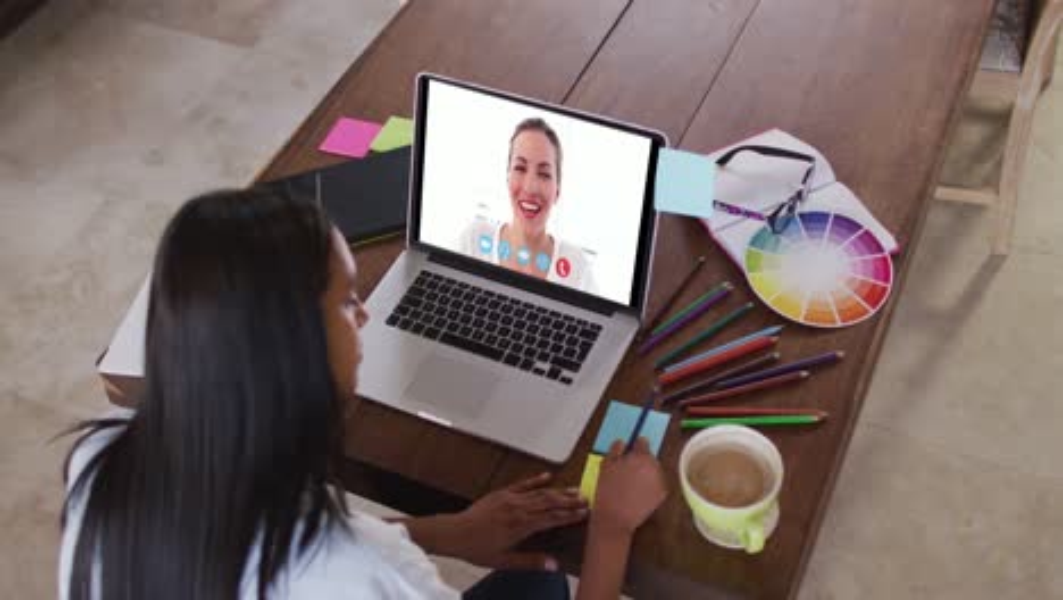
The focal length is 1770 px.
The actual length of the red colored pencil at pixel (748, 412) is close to 0.6 ft.
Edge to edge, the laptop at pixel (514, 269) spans 1.1 ft.
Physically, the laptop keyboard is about 0.9 ft in length.
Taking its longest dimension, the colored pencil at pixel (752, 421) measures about 0.6 ft.
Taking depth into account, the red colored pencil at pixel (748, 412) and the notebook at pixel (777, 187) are 1.4 ft apart.
